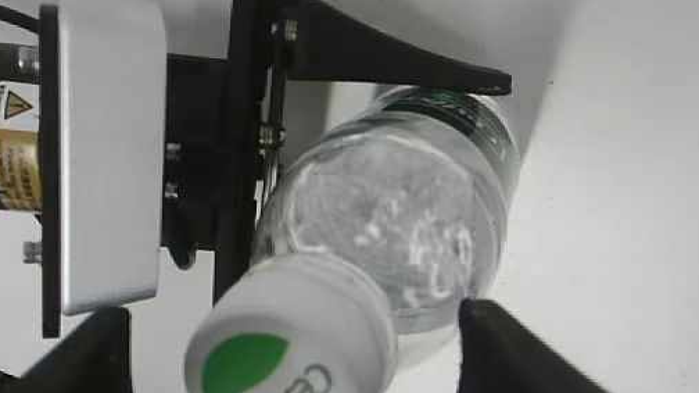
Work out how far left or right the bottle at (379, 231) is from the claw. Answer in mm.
right 19 mm
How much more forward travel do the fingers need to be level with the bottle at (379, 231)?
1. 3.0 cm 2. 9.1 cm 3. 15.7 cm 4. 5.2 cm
1
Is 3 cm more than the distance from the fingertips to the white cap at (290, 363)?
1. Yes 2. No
1
